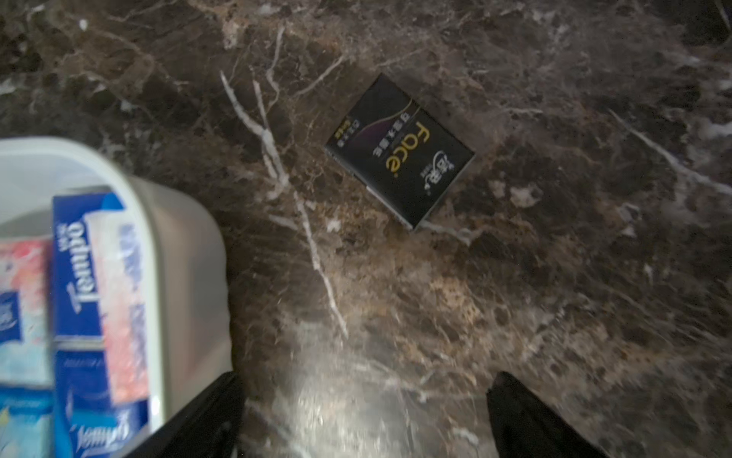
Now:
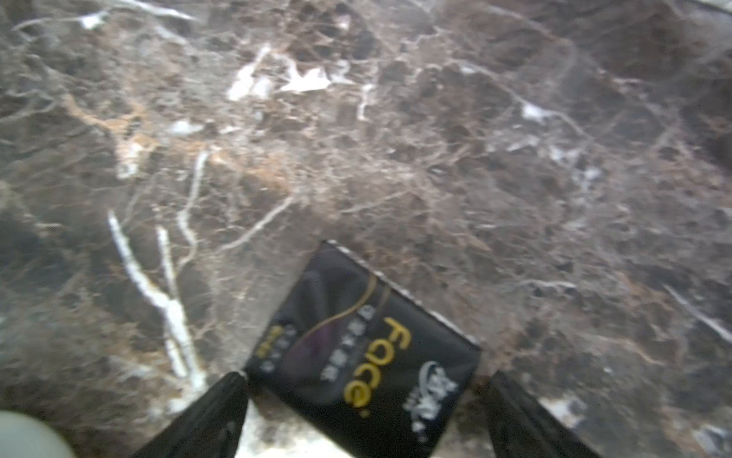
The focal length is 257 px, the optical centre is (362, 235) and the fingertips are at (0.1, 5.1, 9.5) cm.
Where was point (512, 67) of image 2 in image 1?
out of view
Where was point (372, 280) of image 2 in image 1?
[409, 99]
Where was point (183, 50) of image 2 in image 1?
out of view
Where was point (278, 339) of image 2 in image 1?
[348, 128]
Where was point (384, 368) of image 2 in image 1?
[411, 151]
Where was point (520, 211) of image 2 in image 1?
[506, 59]
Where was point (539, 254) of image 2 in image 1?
[518, 90]
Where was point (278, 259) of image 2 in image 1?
[334, 99]
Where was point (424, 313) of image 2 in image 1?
[439, 124]
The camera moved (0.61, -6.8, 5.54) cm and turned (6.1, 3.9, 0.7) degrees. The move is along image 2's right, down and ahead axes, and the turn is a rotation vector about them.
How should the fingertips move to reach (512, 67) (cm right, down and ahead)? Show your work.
In image 1: out of view, so can't triangulate
Depth ~ 10.9 cm
Right of the camera ~ 6.4 cm
Down from the camera ~ -6.6 cm
Offset = (right, down, depth) - fingertips = (6.4, -6.6, 10.9) - (0.1, 5.1, 9.5) = (6.3, -11.7, 1.4) cm
Between the fingers? no
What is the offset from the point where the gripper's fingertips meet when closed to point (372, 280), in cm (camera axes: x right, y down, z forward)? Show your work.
In image 1: (409, 99)
Lens distortion: small, but non-square pixels can throw off triangulation
Depth ~ 8.6 cm
Right of the camera = (x - centre x) * depth / focal length = (372 - 362) * 8.6 / 257 = 0.3 cm
Down from the camera = (y - centre y) * depth / focal length = (280 - 235) * 8.6 / 257 = 1.5 cm
Offset = (right, down, depth) - fingertips = (0.3, 1.5, 8.6) - (0.1, 5.1, 9.5) = (0.2, -3.6, -0.9) cm
Between the fingers? no
